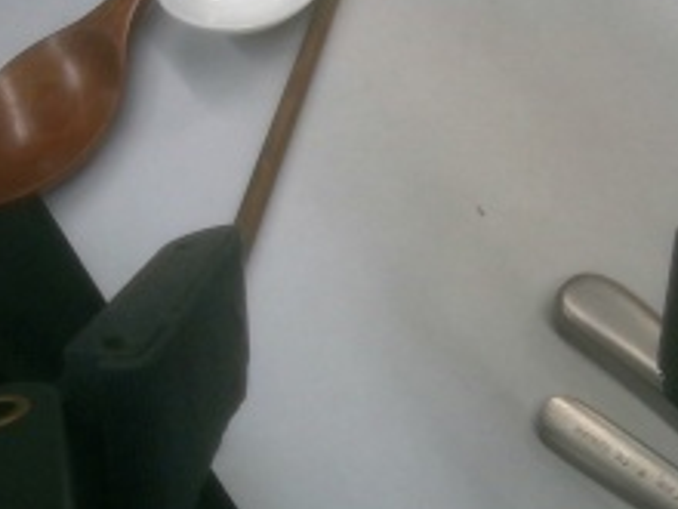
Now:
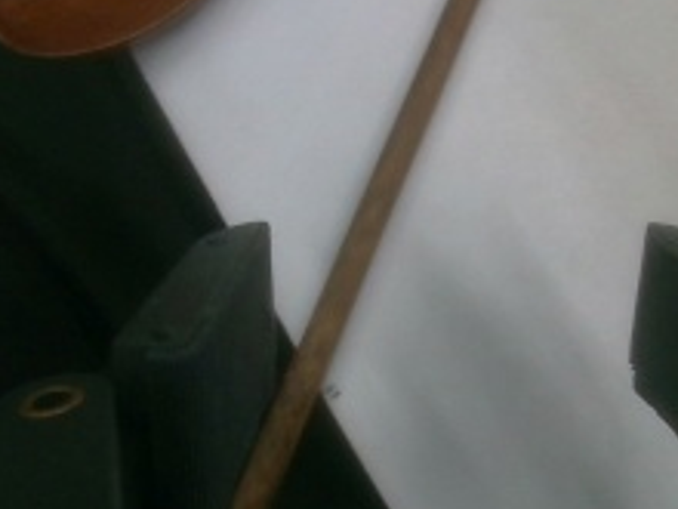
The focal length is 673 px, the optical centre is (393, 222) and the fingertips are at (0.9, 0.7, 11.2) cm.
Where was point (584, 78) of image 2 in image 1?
[372, 177]
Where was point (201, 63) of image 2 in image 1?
[94, 202]
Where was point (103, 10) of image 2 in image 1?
[18, 171]
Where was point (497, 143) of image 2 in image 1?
[313, 232]
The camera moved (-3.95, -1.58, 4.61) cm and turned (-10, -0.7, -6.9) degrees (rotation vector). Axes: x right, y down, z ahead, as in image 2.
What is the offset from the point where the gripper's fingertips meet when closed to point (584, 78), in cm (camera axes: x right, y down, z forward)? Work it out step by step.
Same point in image 1: (372, 177)
Lens distortion: small
Without the rotation = (372, 177) rotated by (10, 0.7, 6.9) degrees = (393, 55)
Disparity in x = 393 - 584 = -191 px
Pixels from centre = 393 - 393 = 0 px
Depth = (focal length × move right - pixels from centre × move ahead) / disparity = (673 × (-3.95) - 0 × 4.61) / (-191) = (-2658.35 - 0) / (-191) = -2658.35 / (-191) = 13.9 cm
Right of the camera = (x - centre x) × depth / focal length = (584 - 393) × 13.9 / 673 = 3.9 cm
Down from the camera = (y - centre y) × depth / focal length = (78 - 222) × 13.9 / 673 = -3.0 cm
From the fingertips = (right, down, depth) - fingertips = (3.9, -3.0, 13.9) - (0.9, 0.7, 11.2) = (3.0, -3.7, 2.7) cm
Between the fingers? no
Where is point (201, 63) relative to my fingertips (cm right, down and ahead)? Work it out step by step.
Same point in image 1: (94, 202)
Lens distortion: small
Without the rotation = (94, 202) rotated by (10, 0.7, 6.9) degrees = (108, 47)
Disparity in x = 108 - 201 = -93 px
Pixels from centre = 108 - 393 = -285 px
Depth = (focal length × move right - pixels from centre × move ahead) / disparity = (673 × (-3.95) - (-285) × 4.61) / (-93) = (-2658.35 - (-1313.85)) / (-93) = -1344.5 / (-93) = 14.5 cm
Right of the camera = (x - centre x) × depth / focal length = (201 - 393) × 14.5 / 673 = -4.1 cm
Down from the camera = (y - centre y) × depth / focal length = (63 - 222) × 14.5 / 673 = -3.4 cm
From the fingertips = (right, down, depth) - fingertips = (-4.1, -3.4, 14.5) - (0.9, 0.7, 11.2) = (-5.0, -4.1, 3.3) cm
Between the fingers? no
